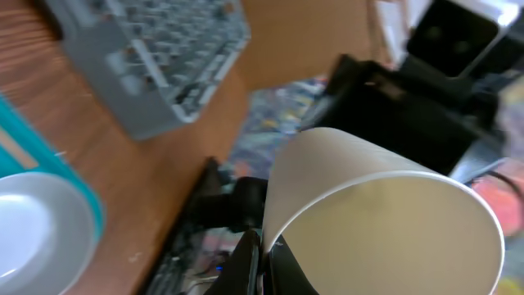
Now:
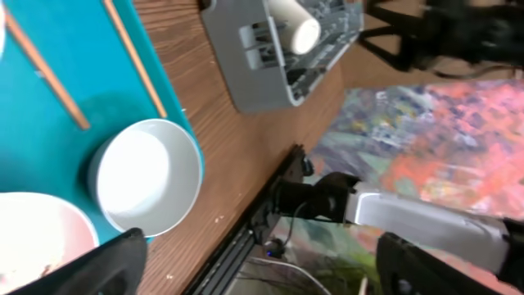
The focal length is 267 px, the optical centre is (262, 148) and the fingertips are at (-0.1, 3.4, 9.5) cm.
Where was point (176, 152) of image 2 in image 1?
[56, 203]
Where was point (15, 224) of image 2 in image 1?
out of view
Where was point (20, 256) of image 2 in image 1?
out of view
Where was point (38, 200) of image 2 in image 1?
out of view
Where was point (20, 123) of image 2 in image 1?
out of view
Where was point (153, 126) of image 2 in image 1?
[14, 183]
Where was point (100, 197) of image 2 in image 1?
out of view
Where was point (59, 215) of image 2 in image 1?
out of view
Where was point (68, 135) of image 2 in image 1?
out of view
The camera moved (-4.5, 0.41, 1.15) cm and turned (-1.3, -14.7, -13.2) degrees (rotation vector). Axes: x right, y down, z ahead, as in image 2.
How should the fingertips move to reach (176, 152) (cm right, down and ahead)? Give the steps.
Same point in image 1: (56, 203)
Lens distortion: small
Corrected for the turn = (56, 203) rotated by (1.3, 14.7, 13.2) degrees = (144, 155)
Disparity in x = 144 - 176 = -32 px
Pixels from centre = 144 - 262 = -118 px
Depth = (focal length · move right - pixels from centre · move ahead) / disparity = (267 · (-4.5) - (-118) · 1.15) / (-32) = (-1201.5 - (-135.7)) / (-32) = -1065.8 / (-32) = 33.3 cm
Right of the camera = (x - centre x) · depth / focal length = (176 - 262) · 33.3 / 267 = -10.7 cm
Down from the camera = (y - centre y) · depth / focal length = (152 - 148) · 33.3 / 267 = 0.5 cm
From the fingertips = (right, down, depth) - fingertips = (-10.7, 0.5, 33.3) - (-0.1, 3.4, 9.5) = (-10.6, -2.9, 23.8) cm
Between the fingers? no
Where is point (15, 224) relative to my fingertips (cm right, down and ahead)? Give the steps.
Same point in image 1: out of view, so can't triangulate
Depth ≈ 20.3 cm
Right of the camera ≈ -19.0 cm
Down from the camera ≈ 5.9 cm
From the fingertips = (right, down, depth) - fingertips = (-19.0, 5.9, 20.3) - (-0.1, 3.4, 9.5) = (-18.9, 2.5, 10.8) cm
Between the fingers? no
